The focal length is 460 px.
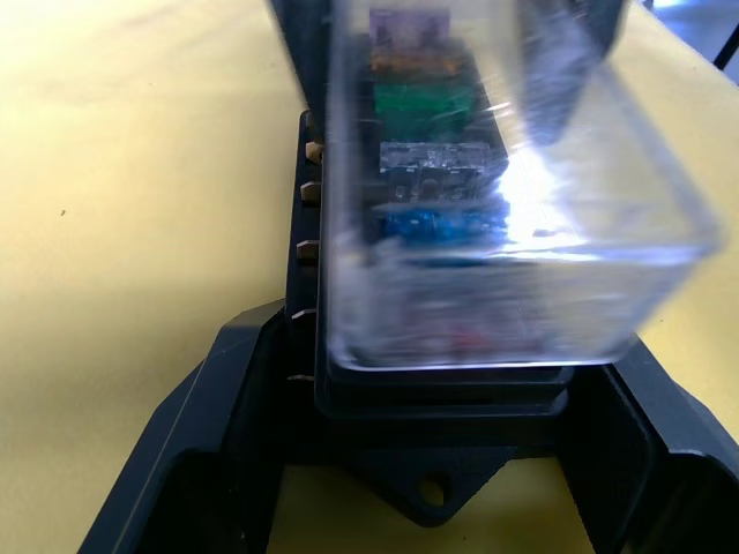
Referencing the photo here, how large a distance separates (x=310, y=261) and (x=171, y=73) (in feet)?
0.378

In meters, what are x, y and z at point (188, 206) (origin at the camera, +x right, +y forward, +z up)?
(-0.047, 0.118, 0.017)

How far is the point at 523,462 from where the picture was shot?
83 millimetres

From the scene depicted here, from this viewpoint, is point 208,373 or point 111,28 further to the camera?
point 111,28

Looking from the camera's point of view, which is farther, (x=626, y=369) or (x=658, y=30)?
(x=658, y=30)

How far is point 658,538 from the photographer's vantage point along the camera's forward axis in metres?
0.061

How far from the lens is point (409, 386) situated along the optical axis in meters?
0.063

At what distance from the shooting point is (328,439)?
70mm

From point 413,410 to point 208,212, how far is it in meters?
0.078

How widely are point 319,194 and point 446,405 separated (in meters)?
0.051

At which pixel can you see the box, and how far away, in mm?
(433,463), 72 mm

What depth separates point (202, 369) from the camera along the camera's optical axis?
65 mm

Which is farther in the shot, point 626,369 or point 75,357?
point 75,357

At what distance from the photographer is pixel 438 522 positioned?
7.2cm

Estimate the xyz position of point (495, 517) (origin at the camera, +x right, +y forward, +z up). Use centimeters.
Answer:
(2.2, 7.9, -4.3)

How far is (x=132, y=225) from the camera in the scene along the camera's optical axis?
114 millimetres

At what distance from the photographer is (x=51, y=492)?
0.074 meters

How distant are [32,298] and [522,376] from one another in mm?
102
